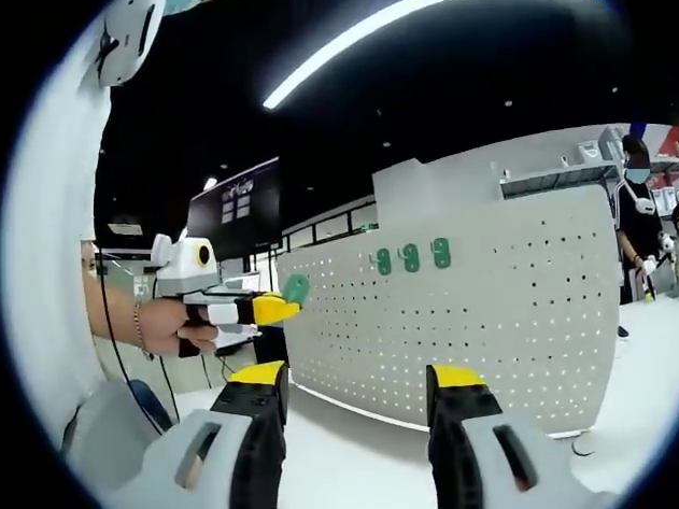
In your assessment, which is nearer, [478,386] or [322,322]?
[478,386]

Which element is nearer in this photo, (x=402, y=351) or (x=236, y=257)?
(x=402, y=351)

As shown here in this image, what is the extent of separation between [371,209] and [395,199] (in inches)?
40.15

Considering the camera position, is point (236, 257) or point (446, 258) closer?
point (446, 258)

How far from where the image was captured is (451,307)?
294 millimetres

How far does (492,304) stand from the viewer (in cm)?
25.2

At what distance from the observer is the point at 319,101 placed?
2045 mm

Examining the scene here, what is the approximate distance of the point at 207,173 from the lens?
288.8 cm

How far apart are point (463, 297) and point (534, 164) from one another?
112.27 inches

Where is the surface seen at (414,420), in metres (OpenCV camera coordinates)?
(0.132, 0.300, 0.315)

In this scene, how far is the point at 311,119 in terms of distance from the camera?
7.582ft

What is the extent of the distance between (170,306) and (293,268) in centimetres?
37.1

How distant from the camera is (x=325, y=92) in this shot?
6.275 feet

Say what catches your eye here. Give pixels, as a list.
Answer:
- table (362, 468)

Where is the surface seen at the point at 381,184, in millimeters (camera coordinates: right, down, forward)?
(609, -1033, 3209)

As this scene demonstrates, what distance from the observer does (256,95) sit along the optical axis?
178.5cm

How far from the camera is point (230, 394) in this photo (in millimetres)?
72

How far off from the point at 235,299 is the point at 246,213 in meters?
0.685
